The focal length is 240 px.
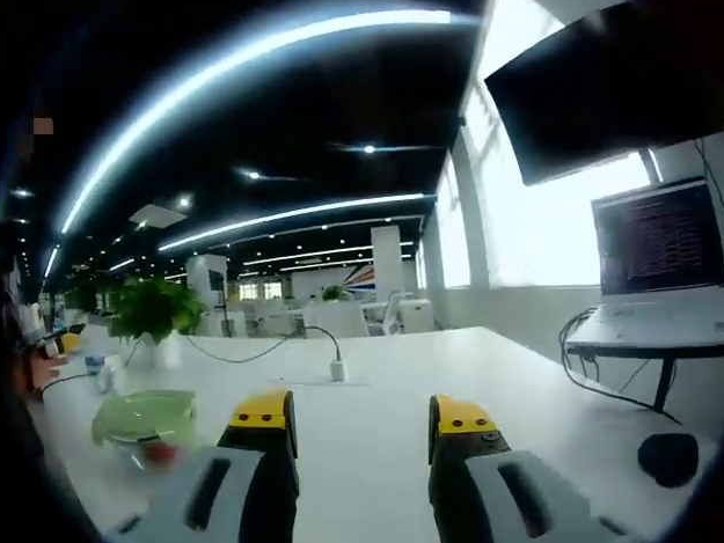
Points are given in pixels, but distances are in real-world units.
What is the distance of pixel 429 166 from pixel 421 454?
148.36 inches

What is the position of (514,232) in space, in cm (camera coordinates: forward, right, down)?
(143.6, 104.0, -28.1)

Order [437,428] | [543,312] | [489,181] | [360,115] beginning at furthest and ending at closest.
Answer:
1. [360,115]
2. [489,181]
3. [543,312]
4. [437,428]

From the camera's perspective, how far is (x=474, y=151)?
76.17 inches

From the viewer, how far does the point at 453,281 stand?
3.422 m

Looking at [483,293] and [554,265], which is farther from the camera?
[483,293]

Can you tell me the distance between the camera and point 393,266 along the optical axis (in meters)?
5.210

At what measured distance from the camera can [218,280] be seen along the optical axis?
12.096 feet

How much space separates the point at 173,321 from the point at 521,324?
186.1 cm

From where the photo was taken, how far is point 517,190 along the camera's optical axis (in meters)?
1.311

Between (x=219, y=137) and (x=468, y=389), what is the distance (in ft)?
10.917

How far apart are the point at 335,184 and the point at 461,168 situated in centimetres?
211.8

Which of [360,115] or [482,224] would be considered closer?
[482,224]

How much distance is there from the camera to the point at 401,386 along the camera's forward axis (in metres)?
0.490

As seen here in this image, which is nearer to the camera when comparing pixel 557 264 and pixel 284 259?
pixel 557 264

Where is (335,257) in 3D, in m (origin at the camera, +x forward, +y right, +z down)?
(5.399, -0.585, -0.307)

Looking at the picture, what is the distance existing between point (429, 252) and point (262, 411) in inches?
201.85

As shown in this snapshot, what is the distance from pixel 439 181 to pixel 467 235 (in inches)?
67.97

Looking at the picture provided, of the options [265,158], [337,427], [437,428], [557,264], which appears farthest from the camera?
[265,158]

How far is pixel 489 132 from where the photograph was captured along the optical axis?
60.14 inches

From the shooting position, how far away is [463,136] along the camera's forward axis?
2077 millimetres

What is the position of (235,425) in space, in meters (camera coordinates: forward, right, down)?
(0.069, -0.048, 0.056)

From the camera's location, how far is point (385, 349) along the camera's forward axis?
2.883ft
